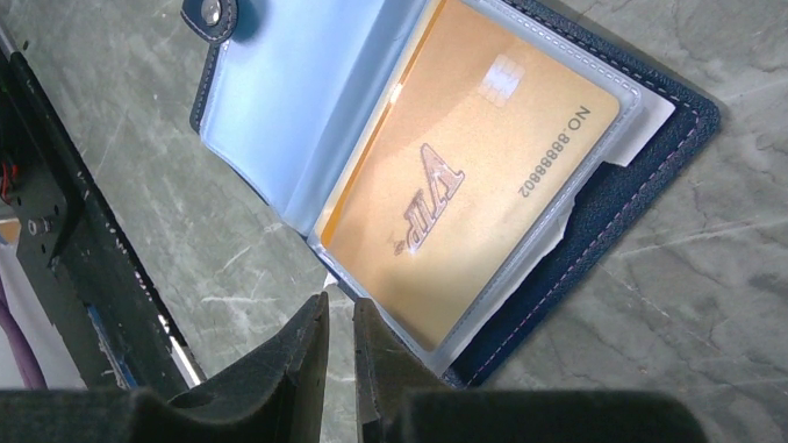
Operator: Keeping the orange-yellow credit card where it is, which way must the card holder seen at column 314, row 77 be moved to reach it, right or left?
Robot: right
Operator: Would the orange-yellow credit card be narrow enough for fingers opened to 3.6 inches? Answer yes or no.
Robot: yes
